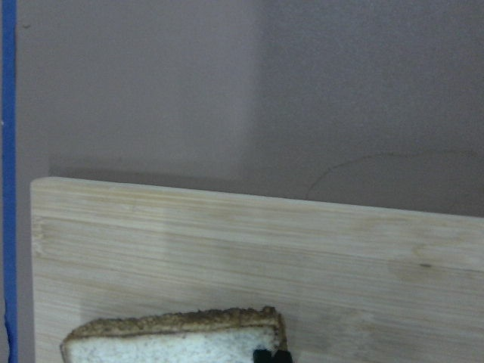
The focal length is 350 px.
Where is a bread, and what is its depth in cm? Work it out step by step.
Pixel: (212, 336)
Edge pixels: (62, 343), (284, 333)
Size in the image = √((284 - 62)² + (343 - 333)²) = 222 px
Real size ≈ 10.1 cm
Distance from the camera = focal length × real size / size in the image = 350 × 10.1 / 222 = 15.9 cm
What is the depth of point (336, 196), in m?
0.162
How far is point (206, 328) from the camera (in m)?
0.152
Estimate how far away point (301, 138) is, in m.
0.164
